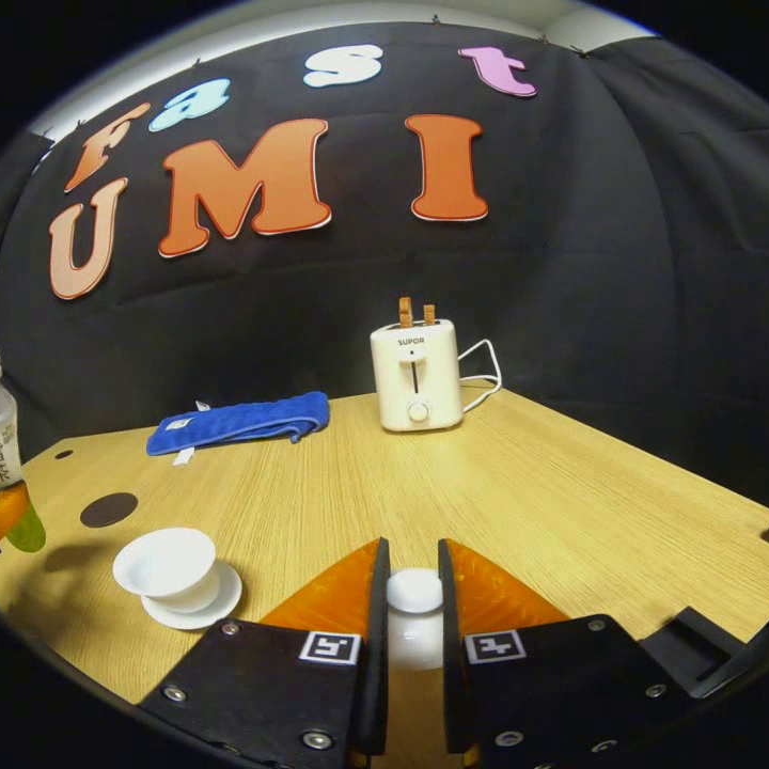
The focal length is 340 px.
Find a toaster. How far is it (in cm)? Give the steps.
Position in the image: (416, 377)
Endpoints: (374, 369), (458, 359)
Span in the image = √((458 − 374)² + (369 − 359)²) = 85 px
Physical span ≈ 12.6 cm
Depth = focal length × physical span ÷ span in the image = 340 × 12.6 ÷ 85 = 50.4 cm
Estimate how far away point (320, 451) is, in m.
0.486
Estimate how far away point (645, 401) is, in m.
0.675
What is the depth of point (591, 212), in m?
0.616
